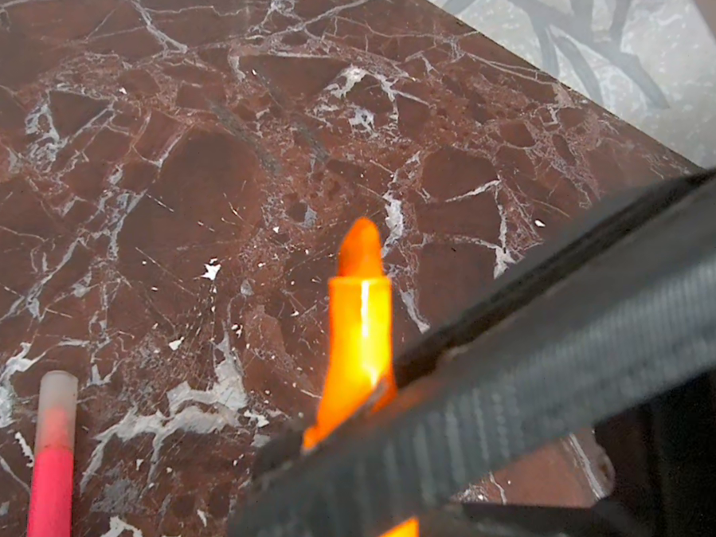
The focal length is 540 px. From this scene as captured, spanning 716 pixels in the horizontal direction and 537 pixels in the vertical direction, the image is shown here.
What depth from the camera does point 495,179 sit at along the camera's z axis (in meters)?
0.427

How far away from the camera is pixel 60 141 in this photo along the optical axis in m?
0.349

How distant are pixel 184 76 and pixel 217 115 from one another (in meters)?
0.048

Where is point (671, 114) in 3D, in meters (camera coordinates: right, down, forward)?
(0.327, -0.149, 0.574)

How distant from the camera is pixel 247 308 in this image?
11.95 inches

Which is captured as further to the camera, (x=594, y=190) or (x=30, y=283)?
(x=594, y=190)

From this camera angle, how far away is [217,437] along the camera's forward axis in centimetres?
25.6

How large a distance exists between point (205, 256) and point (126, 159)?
90 millimetres

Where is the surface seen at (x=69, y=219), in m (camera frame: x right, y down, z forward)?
(-0.169, -0.026, 0.314)

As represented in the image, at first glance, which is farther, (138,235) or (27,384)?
(138,235)

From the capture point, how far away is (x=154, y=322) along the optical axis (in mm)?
286

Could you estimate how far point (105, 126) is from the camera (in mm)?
367

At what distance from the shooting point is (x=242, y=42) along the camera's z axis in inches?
18.18

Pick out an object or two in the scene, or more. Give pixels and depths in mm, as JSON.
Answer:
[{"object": "uncapped orange pen", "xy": [360, 322], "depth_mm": 68}]

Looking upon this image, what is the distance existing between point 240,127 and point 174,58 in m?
0.089

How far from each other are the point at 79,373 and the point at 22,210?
0.110m

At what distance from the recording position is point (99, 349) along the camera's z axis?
0.885ft

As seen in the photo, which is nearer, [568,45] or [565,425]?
[565,425]
